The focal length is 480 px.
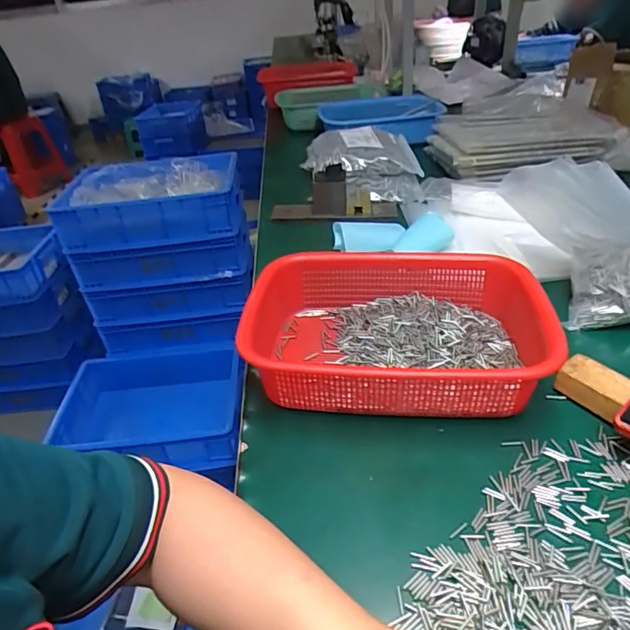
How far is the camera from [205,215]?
108.0 cm

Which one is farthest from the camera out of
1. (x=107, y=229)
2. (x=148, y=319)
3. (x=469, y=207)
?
(x=148, y=319)

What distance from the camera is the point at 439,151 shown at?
38.51 inches

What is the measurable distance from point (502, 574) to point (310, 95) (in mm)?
1407

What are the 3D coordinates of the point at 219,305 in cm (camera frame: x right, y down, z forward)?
(-23.7, -2.3, 120.4)

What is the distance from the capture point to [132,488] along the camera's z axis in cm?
30.7

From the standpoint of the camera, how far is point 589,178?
1.580ft

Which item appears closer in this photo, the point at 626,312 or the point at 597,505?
the point at 597,505

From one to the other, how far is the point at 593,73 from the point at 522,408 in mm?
884

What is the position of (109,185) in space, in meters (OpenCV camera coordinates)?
(-0.519, -0.327, 1.221)

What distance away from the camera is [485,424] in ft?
1.432

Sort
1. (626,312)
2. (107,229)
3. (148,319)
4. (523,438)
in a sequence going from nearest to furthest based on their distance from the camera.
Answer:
(523,438) → (626,312) → (107,229) → (148,319)

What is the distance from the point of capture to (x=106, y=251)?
3.587 feet

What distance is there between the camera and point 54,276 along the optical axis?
4.685 ft

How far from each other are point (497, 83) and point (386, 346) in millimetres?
1212

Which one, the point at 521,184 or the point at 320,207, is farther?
the point at 320,207

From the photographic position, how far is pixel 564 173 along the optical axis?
0.498 meters

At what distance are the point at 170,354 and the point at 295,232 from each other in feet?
1.941

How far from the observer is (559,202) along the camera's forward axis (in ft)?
1.738

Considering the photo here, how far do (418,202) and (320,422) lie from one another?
0.521 m

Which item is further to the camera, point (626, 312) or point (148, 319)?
point (148, 319)

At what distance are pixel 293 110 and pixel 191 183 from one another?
1.136ft

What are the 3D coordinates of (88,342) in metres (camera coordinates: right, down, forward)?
(-0.741, 0.090, 1.588)
